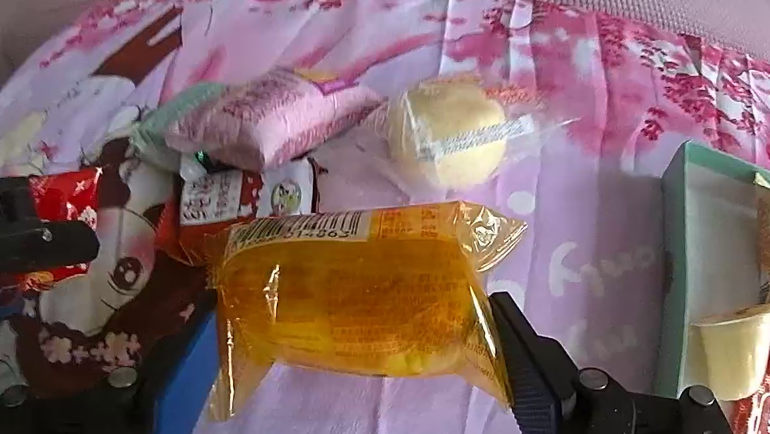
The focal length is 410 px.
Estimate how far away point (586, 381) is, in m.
0.067
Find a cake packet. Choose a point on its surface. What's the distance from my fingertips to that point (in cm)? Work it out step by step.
Where the fingertips would meet: pixel (356, 298), depth ≈ 12.9 cm
Cake packet: pixel (380, 291), depth ≈ 10.1 cm
Ahead = object depth - fingertip depth = 10.1 - 12.9 = -2.8 cm
Right of the fingertips ≈ 0.6 cm
Down from the fingertips ≈ -1.0 cm
Total distance = √(ahead² + right² + down²) = √((-2.8)² + 0.6² + (-1.0)²) = 3.0 cm
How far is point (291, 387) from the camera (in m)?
0.152
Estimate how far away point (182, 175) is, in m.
0.194
